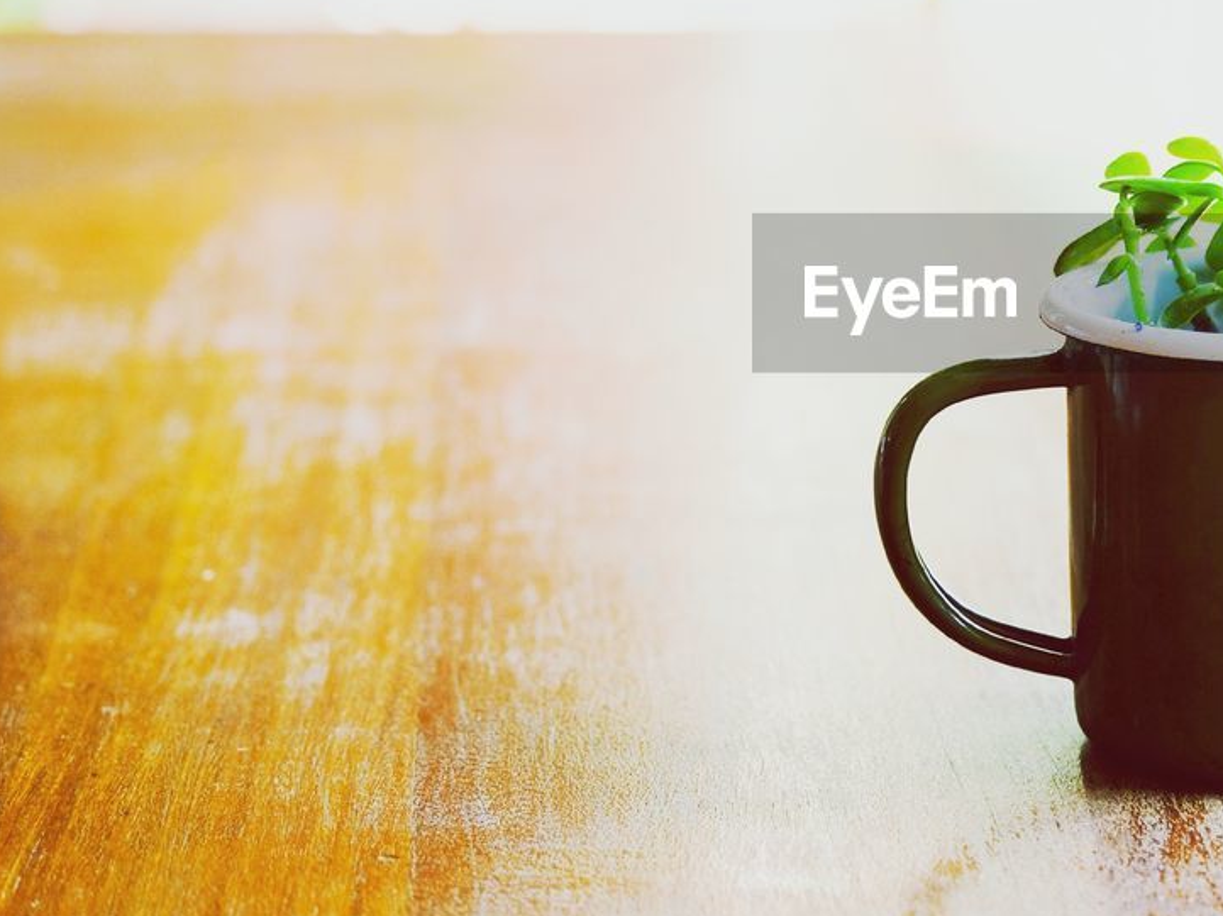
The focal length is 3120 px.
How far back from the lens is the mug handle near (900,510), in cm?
The mug handle near (900,510) appears at a camera distance of 55.8 cm.

